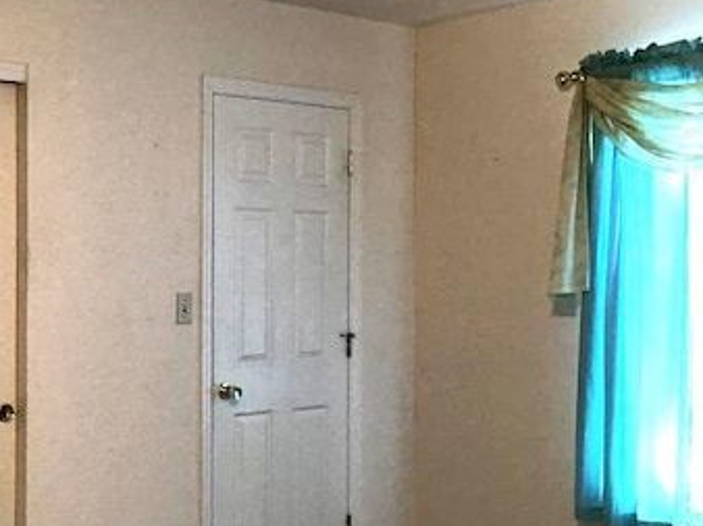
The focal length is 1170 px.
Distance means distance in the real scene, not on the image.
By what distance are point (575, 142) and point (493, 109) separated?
1.59 feet

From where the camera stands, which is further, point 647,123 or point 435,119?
point 435,119

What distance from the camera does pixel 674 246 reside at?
397 centimetres

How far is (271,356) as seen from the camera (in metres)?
4.42

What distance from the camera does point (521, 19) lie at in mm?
4572

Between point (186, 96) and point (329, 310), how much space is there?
3.46 ft

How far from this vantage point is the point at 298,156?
4.52m

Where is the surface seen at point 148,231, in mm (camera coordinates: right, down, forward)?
(-704, -108, 4019)

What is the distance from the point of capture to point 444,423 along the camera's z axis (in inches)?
190

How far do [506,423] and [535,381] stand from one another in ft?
0.72

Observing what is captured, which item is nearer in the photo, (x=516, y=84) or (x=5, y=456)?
(x=5, y=456)

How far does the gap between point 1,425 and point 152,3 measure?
1.54 meters

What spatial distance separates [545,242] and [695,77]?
840 millimetres

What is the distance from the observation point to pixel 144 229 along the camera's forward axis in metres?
4.01

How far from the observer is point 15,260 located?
3732mm

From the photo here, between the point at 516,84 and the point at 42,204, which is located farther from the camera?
the point at 516,84

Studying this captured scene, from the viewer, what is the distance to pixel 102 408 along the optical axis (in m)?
3.88

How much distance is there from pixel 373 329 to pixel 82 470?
144 centimetres

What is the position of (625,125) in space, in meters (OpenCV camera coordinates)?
(0.93, -0.47, 4.10)

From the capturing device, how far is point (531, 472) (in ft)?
14.8

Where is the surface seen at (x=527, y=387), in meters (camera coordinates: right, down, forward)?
(0.67, 0.48, 4.52)
